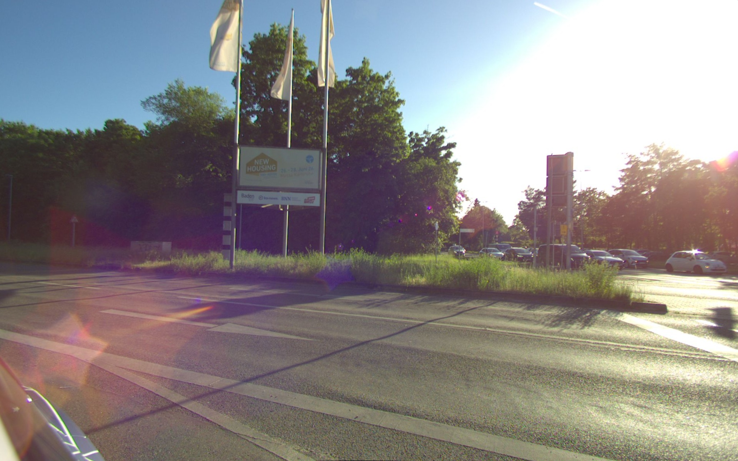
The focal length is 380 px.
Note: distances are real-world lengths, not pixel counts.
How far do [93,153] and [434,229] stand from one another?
155 ft

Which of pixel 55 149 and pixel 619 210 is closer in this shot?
pixel 55 149

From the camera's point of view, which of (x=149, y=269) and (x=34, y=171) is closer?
(x=149, y=269)

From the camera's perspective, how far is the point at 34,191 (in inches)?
2080

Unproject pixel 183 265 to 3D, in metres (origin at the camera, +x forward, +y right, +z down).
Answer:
(14.54, -6.80, 1.35)

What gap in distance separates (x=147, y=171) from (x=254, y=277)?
31.9 m

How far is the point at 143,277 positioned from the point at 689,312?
15242mm

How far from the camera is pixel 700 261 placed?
24.7 metres

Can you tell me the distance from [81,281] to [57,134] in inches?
2429

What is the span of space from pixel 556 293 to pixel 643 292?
5.62 feet

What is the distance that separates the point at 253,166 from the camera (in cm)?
1402

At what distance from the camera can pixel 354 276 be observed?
11.3 meters

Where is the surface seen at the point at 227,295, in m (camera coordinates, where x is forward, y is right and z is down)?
(9.60, -3.41, 1.61)

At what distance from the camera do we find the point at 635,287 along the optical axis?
8323 millimetres

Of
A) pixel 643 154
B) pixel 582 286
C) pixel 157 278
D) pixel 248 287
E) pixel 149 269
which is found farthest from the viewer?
pixel 643 154

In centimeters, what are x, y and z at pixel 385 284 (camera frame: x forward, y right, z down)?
(1060, 61, 149)

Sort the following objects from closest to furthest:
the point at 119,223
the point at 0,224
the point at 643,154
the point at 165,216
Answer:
the point at 165,216 < the point at 119,223 < the point at 0,224 < the point at 643,154

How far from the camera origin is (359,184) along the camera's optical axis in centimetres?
3281

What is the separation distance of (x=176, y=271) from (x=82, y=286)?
3.58m

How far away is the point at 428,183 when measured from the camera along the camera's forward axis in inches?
1341

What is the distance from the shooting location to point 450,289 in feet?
32.4

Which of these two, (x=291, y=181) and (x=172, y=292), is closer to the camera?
(x=172, y=292)

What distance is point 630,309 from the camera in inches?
314
